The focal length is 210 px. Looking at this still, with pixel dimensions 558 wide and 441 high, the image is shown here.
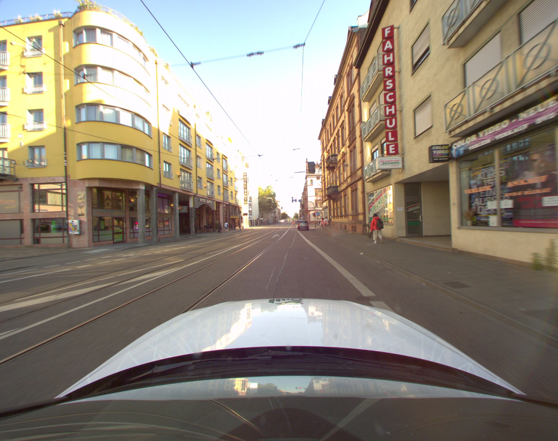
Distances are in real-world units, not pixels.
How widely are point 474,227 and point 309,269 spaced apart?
5421 millimetres

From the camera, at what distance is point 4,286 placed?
7.54 m

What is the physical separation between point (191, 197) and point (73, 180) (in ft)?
36.4

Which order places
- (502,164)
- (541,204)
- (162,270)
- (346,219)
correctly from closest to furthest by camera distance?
(541,204)
(502,164)
(162,270)
(346,219)

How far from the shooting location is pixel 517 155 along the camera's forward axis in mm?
5643

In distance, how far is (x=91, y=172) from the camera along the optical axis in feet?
48.9

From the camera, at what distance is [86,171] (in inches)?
590

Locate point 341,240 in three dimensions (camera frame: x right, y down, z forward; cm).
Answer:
(407, 146, 1447)

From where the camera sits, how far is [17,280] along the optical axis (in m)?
8.65

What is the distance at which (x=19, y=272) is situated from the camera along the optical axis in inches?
386

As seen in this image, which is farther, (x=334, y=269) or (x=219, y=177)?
(x=219, y=177)

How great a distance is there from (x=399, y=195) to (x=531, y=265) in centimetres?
719

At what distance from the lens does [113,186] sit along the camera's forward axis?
1587 cm

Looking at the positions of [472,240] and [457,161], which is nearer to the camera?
[472,240]

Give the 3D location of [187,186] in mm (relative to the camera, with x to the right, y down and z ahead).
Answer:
(-10952, -3696, 23996)

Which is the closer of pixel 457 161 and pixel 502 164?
pixel 502 164

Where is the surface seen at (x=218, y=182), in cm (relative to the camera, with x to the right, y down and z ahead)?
(-1068, -602, 3448)

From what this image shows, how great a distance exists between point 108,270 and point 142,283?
4.06 metres

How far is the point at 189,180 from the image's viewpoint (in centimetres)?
2536

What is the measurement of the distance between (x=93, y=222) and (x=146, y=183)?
4.62 metres

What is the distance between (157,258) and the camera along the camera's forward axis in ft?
37.2

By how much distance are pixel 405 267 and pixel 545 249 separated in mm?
2870

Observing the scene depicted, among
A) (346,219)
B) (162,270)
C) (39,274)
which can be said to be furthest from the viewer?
(346,219)
